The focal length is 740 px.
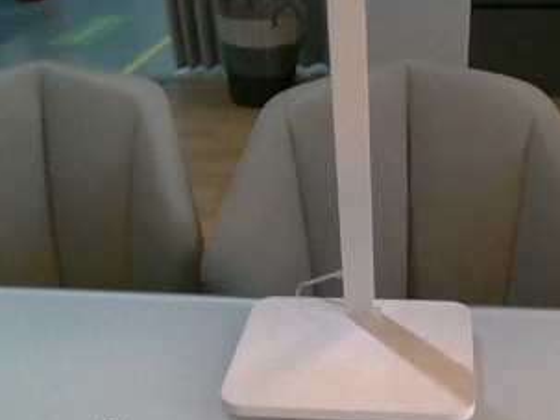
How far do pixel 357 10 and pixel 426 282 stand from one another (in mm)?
428

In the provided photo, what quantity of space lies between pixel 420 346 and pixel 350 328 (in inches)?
3.06

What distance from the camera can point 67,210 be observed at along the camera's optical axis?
102.4 cm

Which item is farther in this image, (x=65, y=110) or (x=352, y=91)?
(x=65, y=110)

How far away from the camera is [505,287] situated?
0.905 m

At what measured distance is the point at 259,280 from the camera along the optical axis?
898mm

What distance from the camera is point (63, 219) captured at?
103.0cm

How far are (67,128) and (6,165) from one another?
9.9 cm

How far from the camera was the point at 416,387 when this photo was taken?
64.9cm

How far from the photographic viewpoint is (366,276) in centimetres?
70.7

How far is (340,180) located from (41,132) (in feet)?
1.704

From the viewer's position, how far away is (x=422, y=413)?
0.618 meters

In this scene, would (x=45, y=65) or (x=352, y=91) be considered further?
(x=45, y=65)

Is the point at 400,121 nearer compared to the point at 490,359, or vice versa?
the point at 490,359

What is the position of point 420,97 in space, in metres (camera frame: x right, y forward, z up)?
(0.171, 0.895, 0.135)

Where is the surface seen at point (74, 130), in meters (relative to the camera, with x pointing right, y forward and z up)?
(-0.259, 0.996, 0.099)

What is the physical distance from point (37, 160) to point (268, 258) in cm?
34.7

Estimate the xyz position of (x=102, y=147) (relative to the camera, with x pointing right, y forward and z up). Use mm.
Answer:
(-223, 985, 77)

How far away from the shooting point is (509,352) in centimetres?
70.8

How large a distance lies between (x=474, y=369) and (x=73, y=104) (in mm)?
611

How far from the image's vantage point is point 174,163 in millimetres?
976
